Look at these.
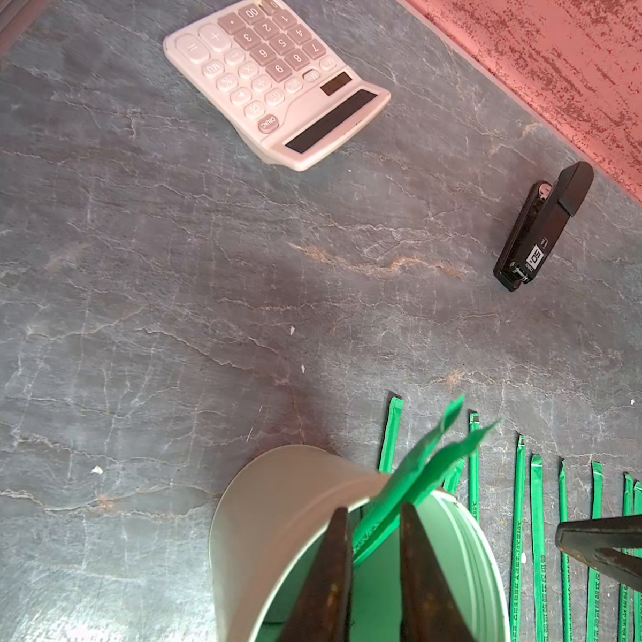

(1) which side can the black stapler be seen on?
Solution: right
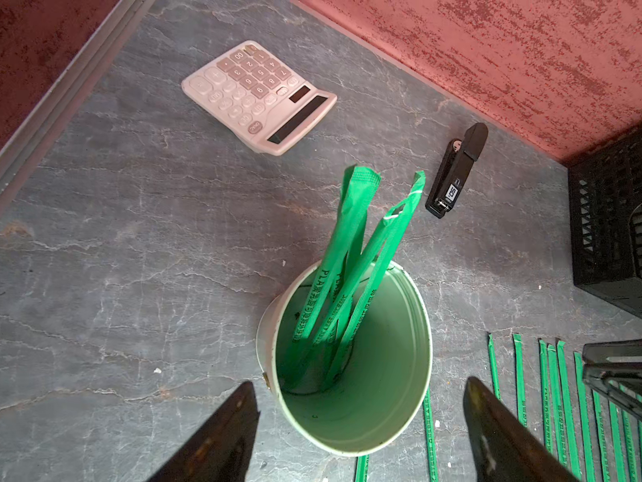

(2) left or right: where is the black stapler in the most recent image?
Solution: right
